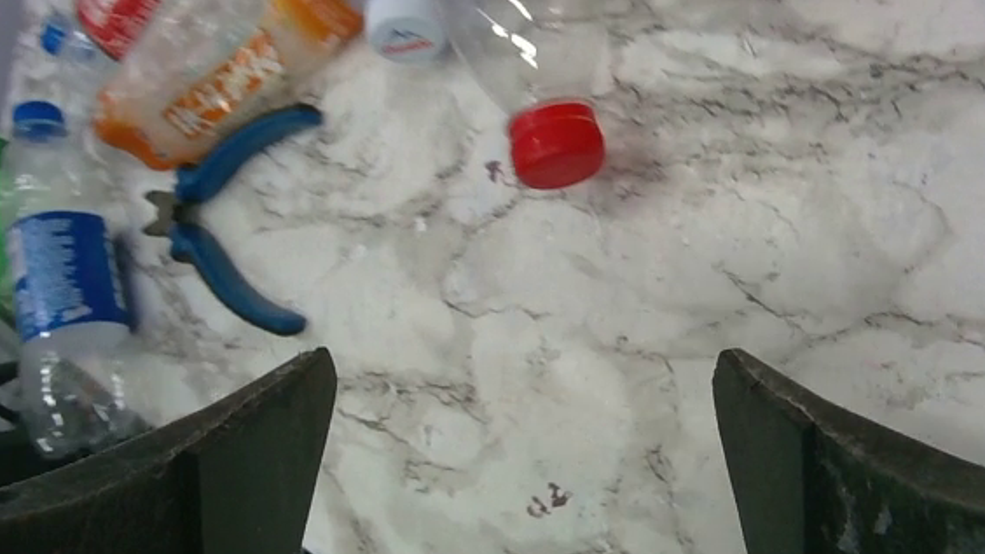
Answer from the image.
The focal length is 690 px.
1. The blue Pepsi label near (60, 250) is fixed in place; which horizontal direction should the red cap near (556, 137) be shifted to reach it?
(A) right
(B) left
(B)
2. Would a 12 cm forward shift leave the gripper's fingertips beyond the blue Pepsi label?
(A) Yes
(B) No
(B)
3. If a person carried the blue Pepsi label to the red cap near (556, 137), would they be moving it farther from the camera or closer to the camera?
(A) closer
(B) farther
(A)
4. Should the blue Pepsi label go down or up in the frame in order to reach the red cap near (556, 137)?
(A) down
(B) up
(B)
